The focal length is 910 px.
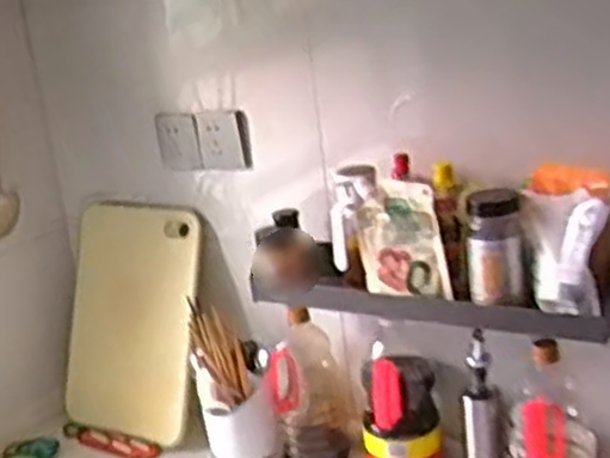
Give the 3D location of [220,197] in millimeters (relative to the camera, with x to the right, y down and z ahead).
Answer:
(-202, -74, 2154)

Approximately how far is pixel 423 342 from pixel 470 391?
9.7 cm

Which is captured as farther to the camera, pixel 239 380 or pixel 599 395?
pixel 239 380

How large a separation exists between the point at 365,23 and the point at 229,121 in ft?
2.377

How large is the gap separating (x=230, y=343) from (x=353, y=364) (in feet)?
0.623

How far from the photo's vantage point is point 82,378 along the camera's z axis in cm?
163.5

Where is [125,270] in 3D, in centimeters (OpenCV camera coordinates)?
(-31.0, 7.2, 156.5)

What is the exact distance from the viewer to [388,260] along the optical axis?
116.8 centimetres

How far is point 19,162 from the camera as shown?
1.655 metres

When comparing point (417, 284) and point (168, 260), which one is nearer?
point (417, 284)

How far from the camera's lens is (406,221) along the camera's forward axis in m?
1.134

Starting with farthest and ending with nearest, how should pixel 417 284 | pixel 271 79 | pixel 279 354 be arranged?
pixel 271 79 → pixel 279 354 → pixel 417 284

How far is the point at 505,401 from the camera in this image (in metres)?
1.196

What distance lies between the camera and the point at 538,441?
3.718ft

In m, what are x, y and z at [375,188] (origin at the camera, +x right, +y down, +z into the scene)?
(0.089, -0.052, 1.156)

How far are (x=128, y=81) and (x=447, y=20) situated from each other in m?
0.667

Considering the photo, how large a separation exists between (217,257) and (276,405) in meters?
0.267

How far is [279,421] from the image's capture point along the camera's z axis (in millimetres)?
1365

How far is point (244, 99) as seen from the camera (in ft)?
6.692

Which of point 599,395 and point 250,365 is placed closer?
point 599,395

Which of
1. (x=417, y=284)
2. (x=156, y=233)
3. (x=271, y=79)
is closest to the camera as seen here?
(x=417, y=284)

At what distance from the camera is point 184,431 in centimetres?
144.6

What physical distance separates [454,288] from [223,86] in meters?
1.060
